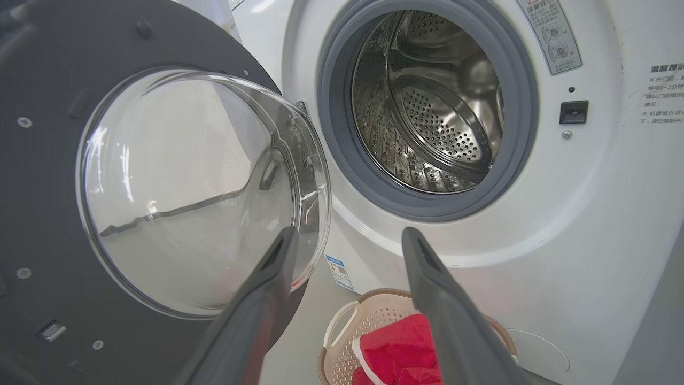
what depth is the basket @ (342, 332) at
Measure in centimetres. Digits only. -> 45.1
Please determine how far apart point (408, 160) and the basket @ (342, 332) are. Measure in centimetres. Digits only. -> 42.9
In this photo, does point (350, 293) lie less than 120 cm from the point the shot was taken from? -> yes
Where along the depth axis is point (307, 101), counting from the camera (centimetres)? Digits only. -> 46.1
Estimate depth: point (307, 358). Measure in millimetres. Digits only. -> 567
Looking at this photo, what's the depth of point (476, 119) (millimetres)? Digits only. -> 577
